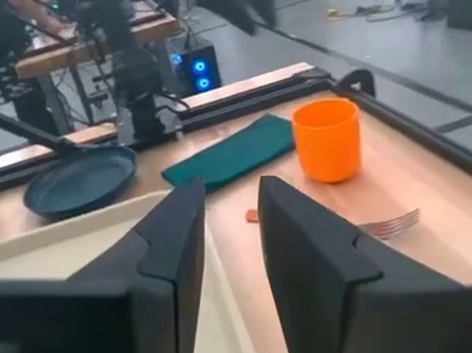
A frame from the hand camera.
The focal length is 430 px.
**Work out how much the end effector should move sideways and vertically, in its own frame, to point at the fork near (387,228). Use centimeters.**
21.1 right / 21.8 down

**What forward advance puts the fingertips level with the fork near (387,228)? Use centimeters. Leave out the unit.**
30.6

